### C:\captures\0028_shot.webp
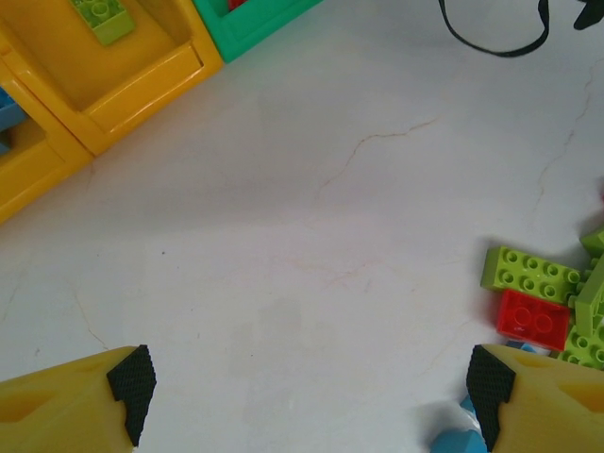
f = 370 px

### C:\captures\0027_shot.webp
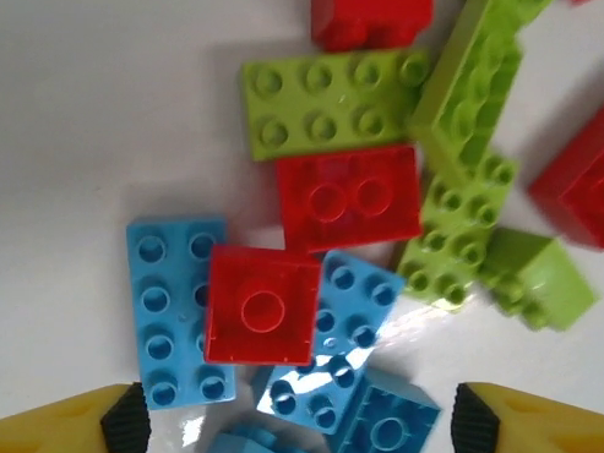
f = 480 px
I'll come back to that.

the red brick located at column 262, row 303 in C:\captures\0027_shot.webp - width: 3 cm
